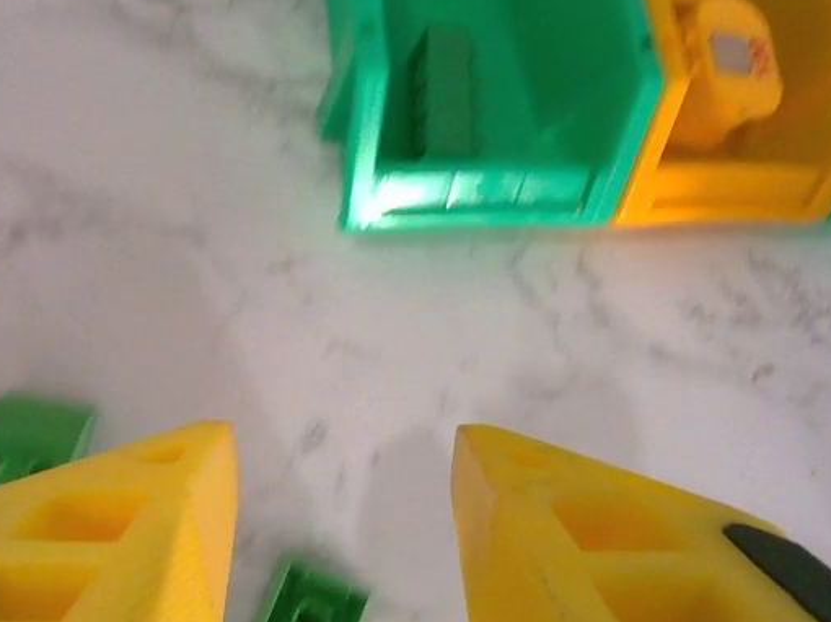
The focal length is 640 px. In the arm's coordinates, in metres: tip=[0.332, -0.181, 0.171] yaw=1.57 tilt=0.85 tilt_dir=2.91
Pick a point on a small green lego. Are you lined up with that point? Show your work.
Small green lego: pixel (33, 432)
Spot straight below the gripper: (239, 456)
Error right in the picture ≈ -0.070 m
Error up in the picture ≈ 0.006 m
Picture right, in the arm's axes = (cos(yaw), sin(yaw)) = (cos(1.57), sin(1.57)) = (0.001, 1.000)
Picture up, in the arm's axes = (-sin(yaw), cos(yaw)) = (-1.000, 0.001)
Move = error right × picture right + error up × picture up = -0.070 × (0.001, 1.000) + 0.006 × (-1.000, 0.001) = (-0.006, -0.070) m
New position = tip + move = (0.332, -0.181) + (-0.006, -0.070) = (0.326, -0.251) m
Length of the move = √((-0.006)² + (-0.070)²) = 0.070 m
Lined up (within 0.02 m)? 0.070 ≥ 0.02, so no
